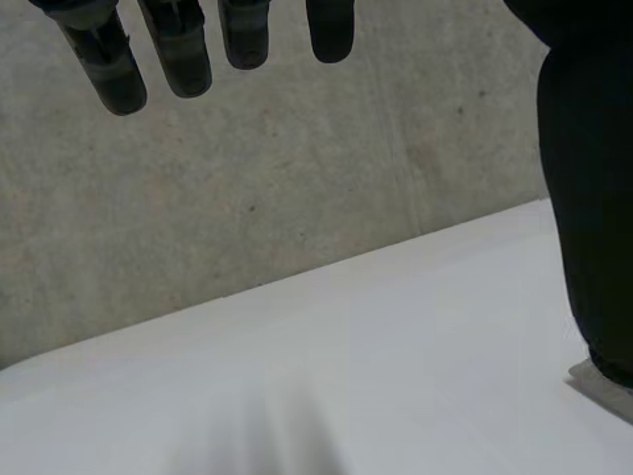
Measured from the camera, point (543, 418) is 0.251 meters away.
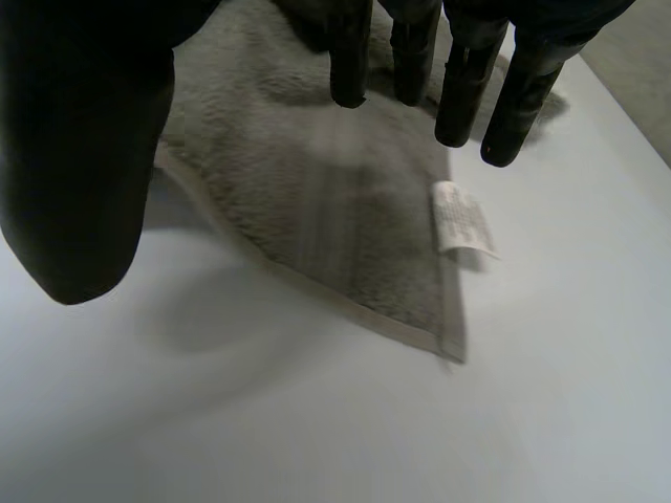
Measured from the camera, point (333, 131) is 0.281 meters away.
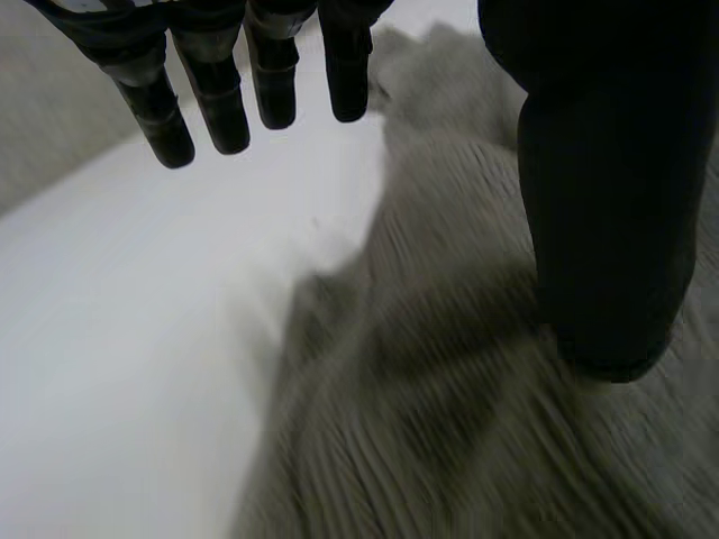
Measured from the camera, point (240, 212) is 0.378 meters away.
